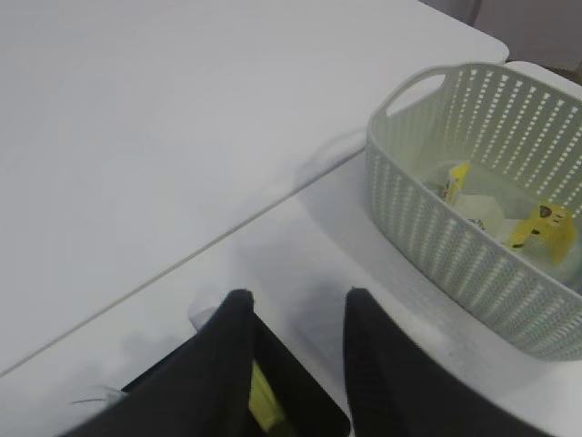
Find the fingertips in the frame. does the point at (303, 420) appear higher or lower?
In the frame, the point at (303, 420) appears lower than the fingertips.

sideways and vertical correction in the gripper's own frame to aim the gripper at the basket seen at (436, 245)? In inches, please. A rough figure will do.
Aligning the claw with the basket seen at (436, 245) in the tool frame takes 4 in to the right and 2 in down.

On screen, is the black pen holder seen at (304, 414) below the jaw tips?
Yes.

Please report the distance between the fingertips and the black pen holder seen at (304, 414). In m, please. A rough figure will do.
From the end effector fingertips to the black pen holder seen at (304, 414) it is 0.11 m.

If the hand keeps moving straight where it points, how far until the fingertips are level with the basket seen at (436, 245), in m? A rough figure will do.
Depth-wise, along the approach, the basket seen at (436, 245) lies in front of the fingers by 0.16 m.

